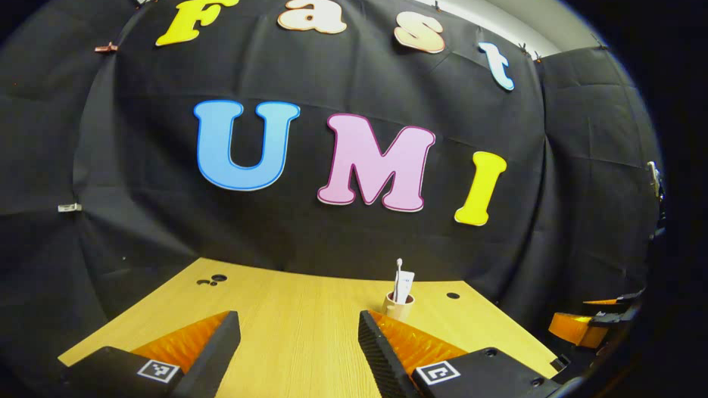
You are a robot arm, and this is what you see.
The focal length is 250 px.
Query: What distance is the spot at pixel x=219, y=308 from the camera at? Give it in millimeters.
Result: 485 millimeters
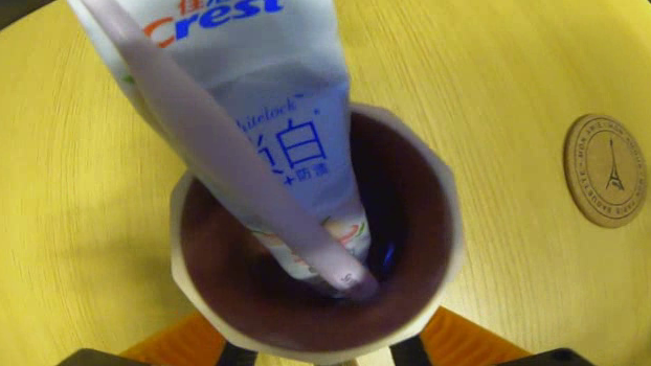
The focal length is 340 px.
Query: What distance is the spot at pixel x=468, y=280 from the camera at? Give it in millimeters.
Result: 170 millimeters
